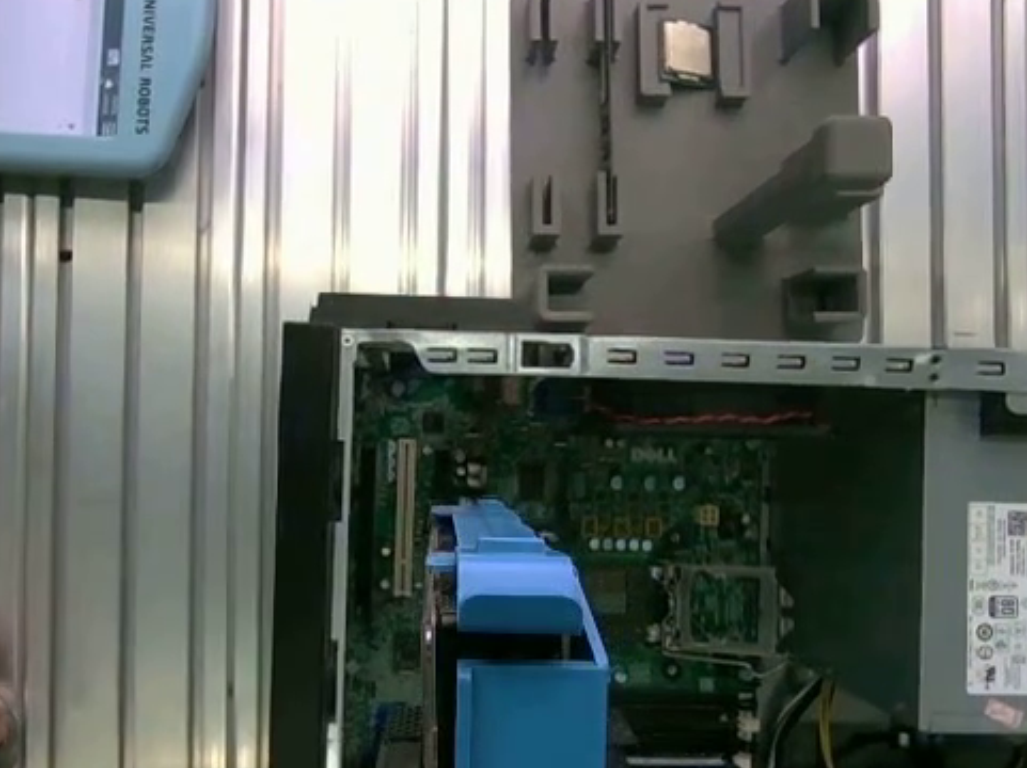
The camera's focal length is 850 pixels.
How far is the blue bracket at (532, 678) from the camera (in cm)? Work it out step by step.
Actual span ≈ 2.1 cm
Opposite edges: (458, 685), (606, 672)
Apparent span = √((606 − 458)² + (685 − 672)²) = 149 px
Distance from the camera = focal length × actual span / apparent span = 850 × 2.1 / 149 = 12.0 cm
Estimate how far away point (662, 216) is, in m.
0.495
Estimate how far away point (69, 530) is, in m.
0.486
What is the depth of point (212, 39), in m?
0.499
